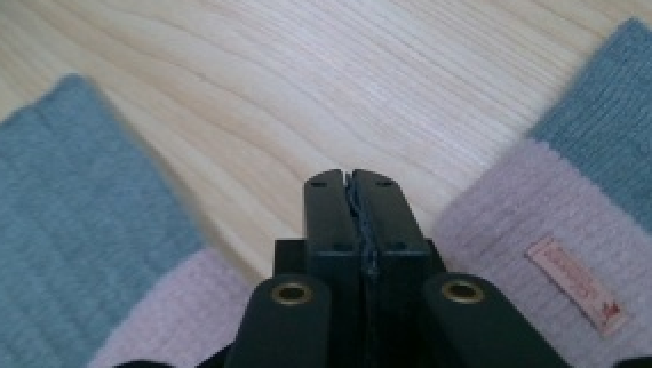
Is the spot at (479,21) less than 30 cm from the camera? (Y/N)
Y.
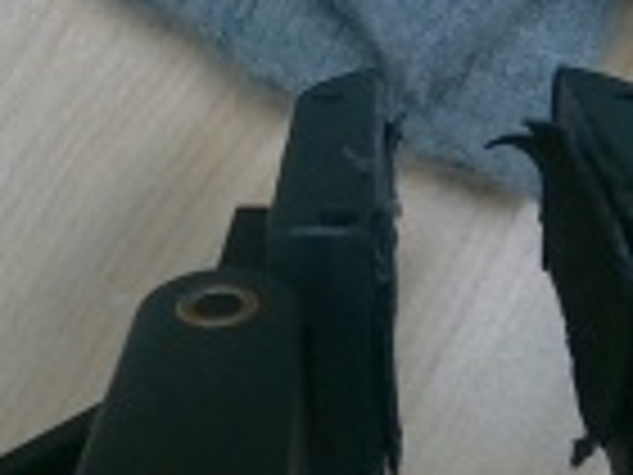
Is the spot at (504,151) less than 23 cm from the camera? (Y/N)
Y.
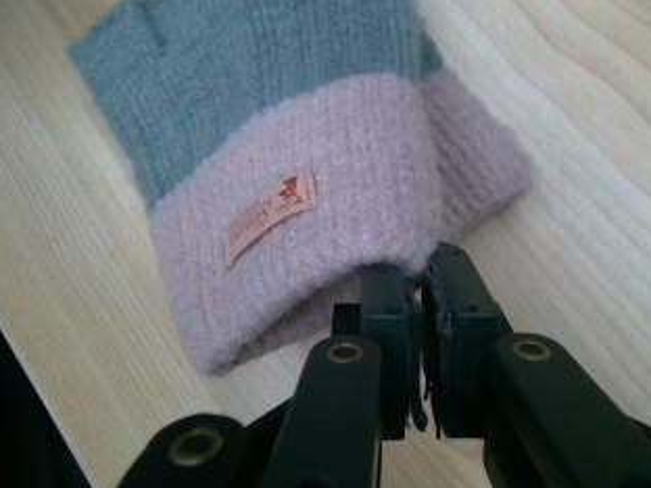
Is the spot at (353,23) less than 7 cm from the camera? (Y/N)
N.
